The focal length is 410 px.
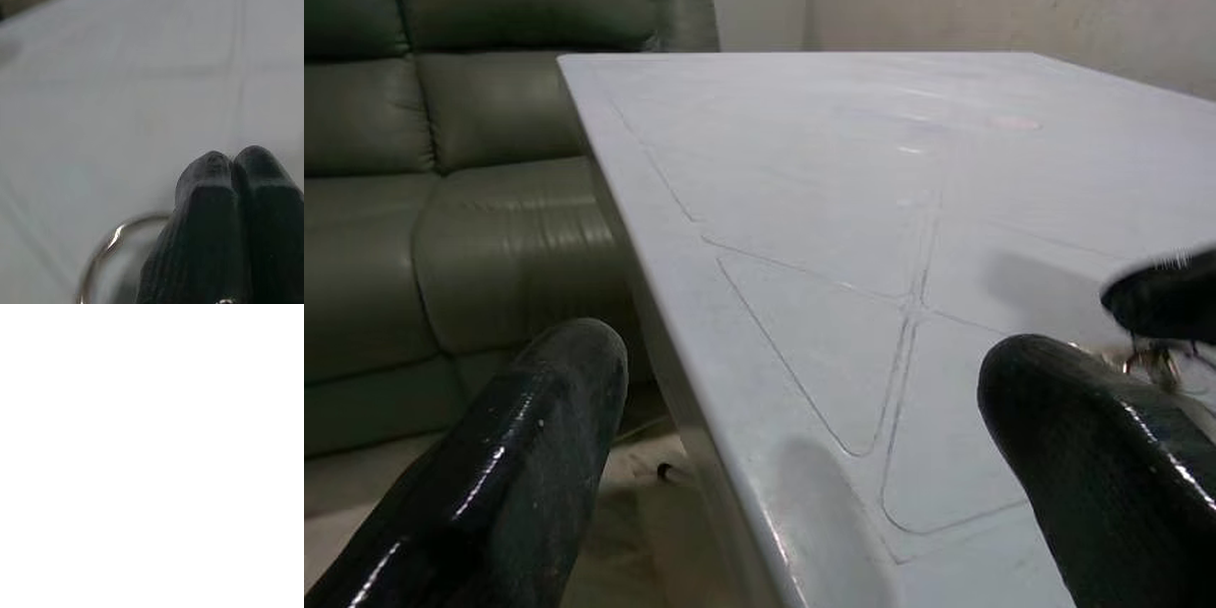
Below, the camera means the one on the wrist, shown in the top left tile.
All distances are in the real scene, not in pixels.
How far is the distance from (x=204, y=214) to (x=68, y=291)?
6.5cm

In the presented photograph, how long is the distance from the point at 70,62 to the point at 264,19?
8.8cm

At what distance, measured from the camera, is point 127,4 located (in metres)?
0.20

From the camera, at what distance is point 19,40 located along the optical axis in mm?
188

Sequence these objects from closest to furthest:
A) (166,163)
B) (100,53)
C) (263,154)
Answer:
1. (263,154)
2. (166,163)
3. (100,53)

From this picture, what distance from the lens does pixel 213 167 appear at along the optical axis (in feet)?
0.31

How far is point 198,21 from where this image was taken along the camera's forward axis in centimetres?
18.7

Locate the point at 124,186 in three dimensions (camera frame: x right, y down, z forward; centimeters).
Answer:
(-0.9, 1.1, 13.4)

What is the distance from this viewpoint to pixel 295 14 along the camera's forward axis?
183 millimetres

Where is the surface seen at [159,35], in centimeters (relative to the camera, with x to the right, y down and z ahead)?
(0.4, -5.2, 18.3)

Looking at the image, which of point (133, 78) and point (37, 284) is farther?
point (133, 78)

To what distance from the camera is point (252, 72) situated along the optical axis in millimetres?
162

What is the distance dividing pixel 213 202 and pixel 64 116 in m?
0.10

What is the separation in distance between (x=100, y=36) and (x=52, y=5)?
3.5cm

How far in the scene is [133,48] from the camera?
0.18 meters

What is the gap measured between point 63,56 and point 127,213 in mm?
84

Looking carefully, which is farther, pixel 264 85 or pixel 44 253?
pixel 264 85

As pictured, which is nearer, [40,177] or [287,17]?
[40,177]

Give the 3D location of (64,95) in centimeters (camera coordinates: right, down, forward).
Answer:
(-3.3, -2.2, 16.4)

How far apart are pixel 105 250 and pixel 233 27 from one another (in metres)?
0.11

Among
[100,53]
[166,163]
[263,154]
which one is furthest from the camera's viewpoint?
[100,53]

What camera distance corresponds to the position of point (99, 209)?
0.423ft

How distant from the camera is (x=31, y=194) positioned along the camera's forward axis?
0.14 metres
